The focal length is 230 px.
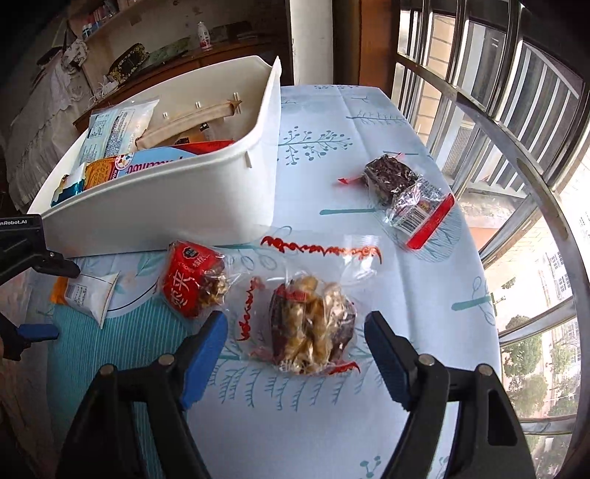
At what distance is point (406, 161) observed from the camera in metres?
0.196

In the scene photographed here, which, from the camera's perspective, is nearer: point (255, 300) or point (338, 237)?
point (255, 300)

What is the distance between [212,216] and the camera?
12.4 centimetres

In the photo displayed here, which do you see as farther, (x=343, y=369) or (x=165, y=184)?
(x=343, y=369)

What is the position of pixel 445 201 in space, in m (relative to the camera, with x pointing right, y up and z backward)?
(0.136, 0.047, -0.167)

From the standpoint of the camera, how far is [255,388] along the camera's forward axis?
11.4cm

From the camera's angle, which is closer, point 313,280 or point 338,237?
point 313,280

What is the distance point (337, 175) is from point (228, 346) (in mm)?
163

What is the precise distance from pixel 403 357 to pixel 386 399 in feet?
0.191

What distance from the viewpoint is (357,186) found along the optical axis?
7.15 inches

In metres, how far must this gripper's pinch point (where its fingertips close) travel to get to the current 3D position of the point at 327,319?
0.030

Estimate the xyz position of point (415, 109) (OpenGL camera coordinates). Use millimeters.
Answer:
(251, 303, -350)

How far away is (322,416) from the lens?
10.3 cm

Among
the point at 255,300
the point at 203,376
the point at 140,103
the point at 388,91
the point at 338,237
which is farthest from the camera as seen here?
the point at 388,91

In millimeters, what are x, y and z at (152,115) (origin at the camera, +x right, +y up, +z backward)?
(-216, 209, -241)

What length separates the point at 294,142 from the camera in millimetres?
222

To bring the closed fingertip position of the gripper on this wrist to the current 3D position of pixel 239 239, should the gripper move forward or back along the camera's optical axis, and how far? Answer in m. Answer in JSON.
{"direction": "forward", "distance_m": 0.021}

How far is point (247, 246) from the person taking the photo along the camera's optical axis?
160 mm

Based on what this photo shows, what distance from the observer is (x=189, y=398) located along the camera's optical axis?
0.191 ft

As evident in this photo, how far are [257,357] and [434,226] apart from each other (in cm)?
16.2

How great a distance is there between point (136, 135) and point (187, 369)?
28.0 cm

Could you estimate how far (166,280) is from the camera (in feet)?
0.397

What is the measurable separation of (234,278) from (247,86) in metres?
0.255

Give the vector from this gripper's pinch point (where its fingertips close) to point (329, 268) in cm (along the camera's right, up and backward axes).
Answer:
(2.1, 2.7, -1.8)

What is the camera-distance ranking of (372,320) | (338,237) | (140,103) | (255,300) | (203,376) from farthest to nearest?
(140,103) → (338,237) → (255,300) → (372,320) → (203,376)

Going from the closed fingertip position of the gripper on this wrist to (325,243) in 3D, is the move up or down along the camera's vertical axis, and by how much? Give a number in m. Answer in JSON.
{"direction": "up", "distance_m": 0.044}

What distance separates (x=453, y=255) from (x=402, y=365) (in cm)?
12.1
